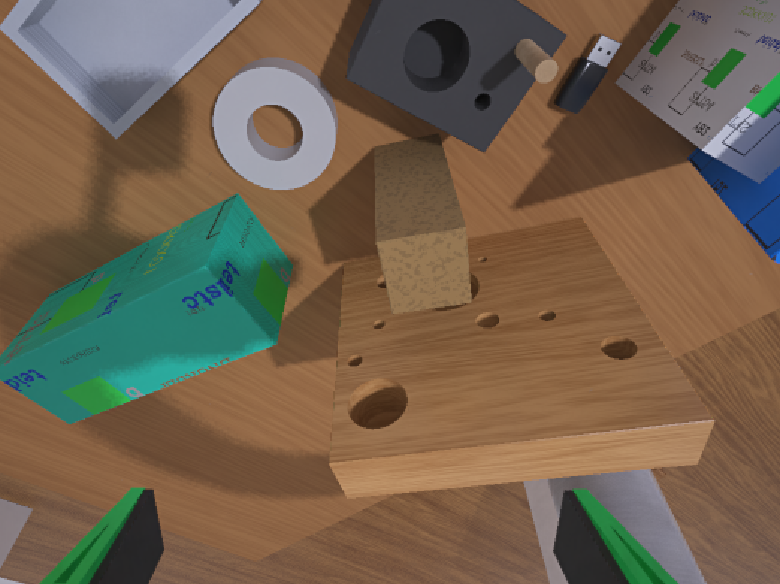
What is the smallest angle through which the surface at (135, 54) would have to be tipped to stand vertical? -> 90 degrees.
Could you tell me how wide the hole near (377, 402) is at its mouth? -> 3.2 centimeters.
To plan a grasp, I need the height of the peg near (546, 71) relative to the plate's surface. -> 3.4 centimeters.
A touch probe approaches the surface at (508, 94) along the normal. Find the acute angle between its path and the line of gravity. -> 0 degrees.
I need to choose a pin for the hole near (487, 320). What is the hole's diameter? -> 1.3 centimeters.
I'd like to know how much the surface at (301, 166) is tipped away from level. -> 0 degrees.
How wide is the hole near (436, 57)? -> 2.9 centimeters.
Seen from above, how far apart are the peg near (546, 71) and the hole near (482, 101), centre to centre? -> 2.6 centimeters.
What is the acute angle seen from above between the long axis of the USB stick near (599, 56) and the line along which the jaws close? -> 70 degrees.
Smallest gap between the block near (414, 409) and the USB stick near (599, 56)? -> 7.3 centimeters.
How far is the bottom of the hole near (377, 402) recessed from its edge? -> 3.0 centimeters.
